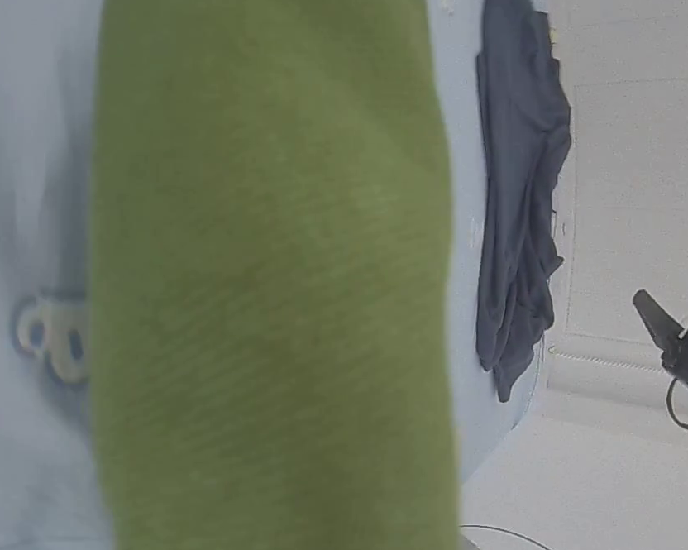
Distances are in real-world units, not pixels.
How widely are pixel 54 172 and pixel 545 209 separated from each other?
63.3 cm

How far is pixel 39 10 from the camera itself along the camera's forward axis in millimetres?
112

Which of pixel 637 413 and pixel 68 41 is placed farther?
pixel 637 413

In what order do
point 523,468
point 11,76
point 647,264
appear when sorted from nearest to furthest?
1. point 11,76
2. point 647,264
3. point 523,468

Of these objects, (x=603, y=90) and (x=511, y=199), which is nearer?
(x=511, y=199)

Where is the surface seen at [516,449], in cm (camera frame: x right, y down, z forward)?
(37.9, 37.3, 87.9)

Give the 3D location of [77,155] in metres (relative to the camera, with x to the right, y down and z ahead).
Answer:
(-0.097, -0.044, 0.134)

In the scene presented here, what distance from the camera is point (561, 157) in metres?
0.674

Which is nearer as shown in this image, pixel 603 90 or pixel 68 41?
pixel 68 41

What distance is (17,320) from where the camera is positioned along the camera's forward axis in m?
0.123

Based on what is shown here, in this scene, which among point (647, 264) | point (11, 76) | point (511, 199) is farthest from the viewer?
point (647, 264)

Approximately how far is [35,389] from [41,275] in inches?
1.72

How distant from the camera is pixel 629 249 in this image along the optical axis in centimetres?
75.9

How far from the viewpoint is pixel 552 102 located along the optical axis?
73.7 centimetres

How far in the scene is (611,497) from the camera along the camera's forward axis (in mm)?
756

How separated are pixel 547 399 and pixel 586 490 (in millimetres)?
212

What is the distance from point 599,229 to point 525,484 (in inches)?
21.45

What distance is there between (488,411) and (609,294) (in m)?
0.393

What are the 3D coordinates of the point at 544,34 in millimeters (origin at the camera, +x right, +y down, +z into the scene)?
(407, -459, 746)

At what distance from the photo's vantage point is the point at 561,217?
830 millimetres

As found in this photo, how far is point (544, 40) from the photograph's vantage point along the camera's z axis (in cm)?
74.8

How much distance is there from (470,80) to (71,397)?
0.469 metres

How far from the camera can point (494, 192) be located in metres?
0.494
